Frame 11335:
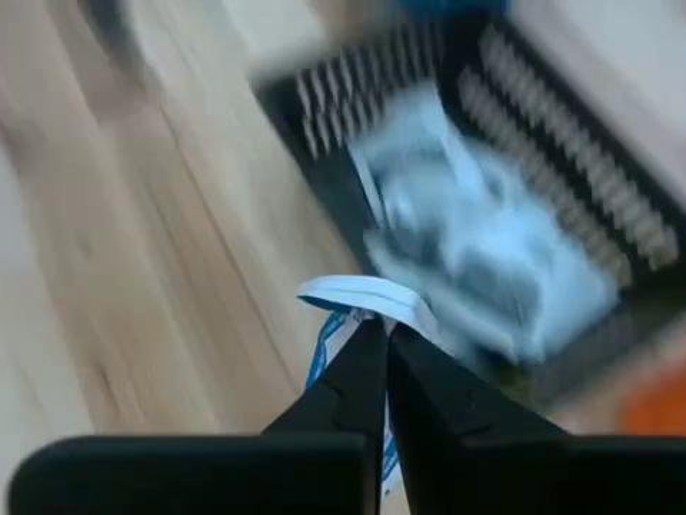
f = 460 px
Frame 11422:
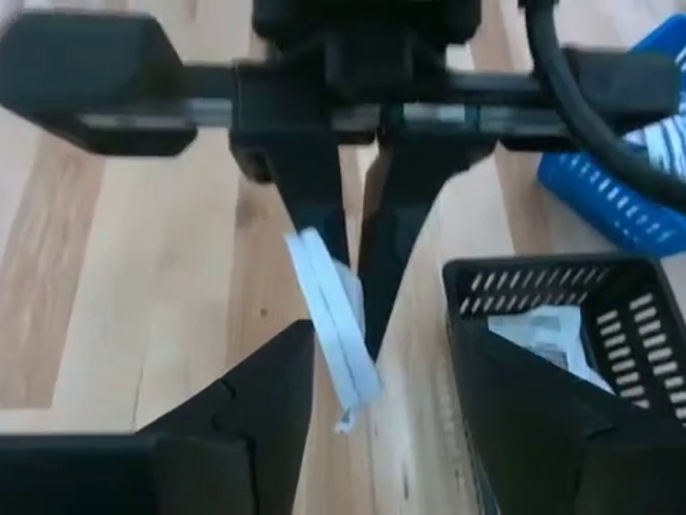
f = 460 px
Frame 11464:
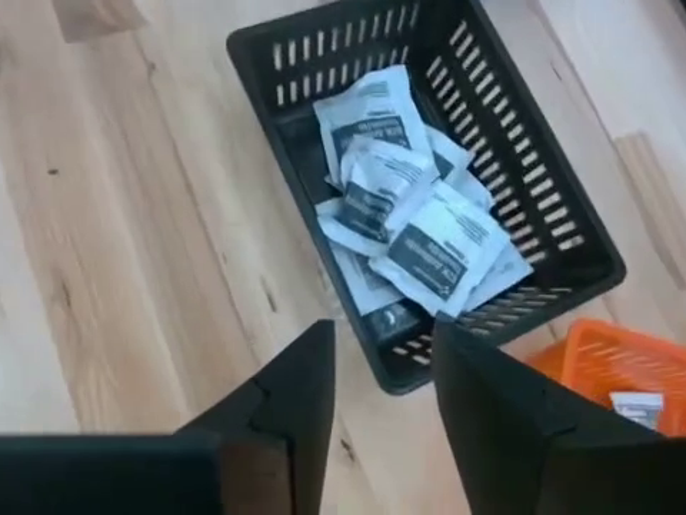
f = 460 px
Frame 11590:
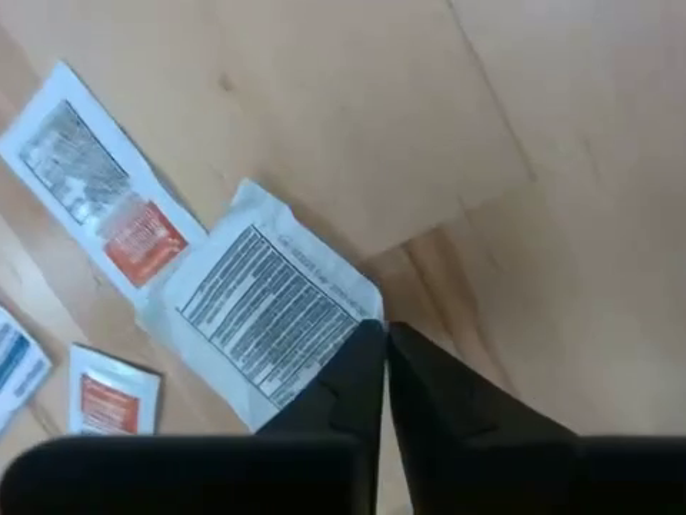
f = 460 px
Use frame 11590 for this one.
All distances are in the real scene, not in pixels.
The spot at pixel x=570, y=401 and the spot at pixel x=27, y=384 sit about 16.2 centimetres from each other.
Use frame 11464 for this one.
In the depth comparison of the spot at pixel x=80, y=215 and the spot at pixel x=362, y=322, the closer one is the spot at pixel x=362, y=322.
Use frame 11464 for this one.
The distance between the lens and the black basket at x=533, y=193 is 20.8 centimetres.
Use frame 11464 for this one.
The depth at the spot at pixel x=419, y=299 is 20.6 centimetres.
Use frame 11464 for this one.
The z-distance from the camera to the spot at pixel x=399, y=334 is 20.7 centimetres.
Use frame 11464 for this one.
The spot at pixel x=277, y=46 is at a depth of 19.4 centimetres.
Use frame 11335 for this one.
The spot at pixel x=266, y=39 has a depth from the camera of 25.1 centimetres.
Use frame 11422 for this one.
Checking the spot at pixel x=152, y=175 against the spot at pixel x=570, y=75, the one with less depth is the spot at pixel x=570, y=75.
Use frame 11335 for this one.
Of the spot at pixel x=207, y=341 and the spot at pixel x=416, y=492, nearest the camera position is the spot at pixel x=416, y=492.
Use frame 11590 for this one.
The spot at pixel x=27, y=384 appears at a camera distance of 15.1 centimetres.
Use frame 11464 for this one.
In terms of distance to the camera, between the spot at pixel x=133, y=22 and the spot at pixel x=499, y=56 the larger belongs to the spot at pixel x=133, y=22.
